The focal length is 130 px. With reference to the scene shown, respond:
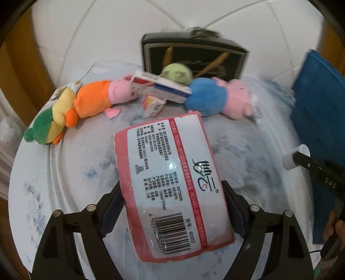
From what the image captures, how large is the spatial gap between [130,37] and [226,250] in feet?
2.29

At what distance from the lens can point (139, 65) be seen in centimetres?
48.9

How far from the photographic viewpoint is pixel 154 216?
3.23 inches

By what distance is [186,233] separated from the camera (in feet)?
0.25

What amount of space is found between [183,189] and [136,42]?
554mm

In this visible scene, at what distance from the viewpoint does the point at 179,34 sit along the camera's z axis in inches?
9.94

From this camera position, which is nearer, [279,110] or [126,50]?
[279,110]

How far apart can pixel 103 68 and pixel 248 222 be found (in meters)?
0.67

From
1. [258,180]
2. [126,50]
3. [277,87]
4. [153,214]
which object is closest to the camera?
[153,214]

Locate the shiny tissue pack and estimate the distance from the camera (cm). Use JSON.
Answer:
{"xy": [172, 179], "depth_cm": 9.0}

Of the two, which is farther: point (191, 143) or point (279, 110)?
point (279, 110)

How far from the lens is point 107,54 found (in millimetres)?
418

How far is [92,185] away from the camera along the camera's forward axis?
0.768 feet

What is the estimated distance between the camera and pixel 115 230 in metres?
0.19

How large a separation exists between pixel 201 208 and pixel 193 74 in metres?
0.33

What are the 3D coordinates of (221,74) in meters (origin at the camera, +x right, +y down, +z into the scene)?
(0.137, -0.196, 0.309)

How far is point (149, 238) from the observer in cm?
7.6

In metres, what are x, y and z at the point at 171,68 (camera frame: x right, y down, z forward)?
(-0.001, -0.167, 0.253)
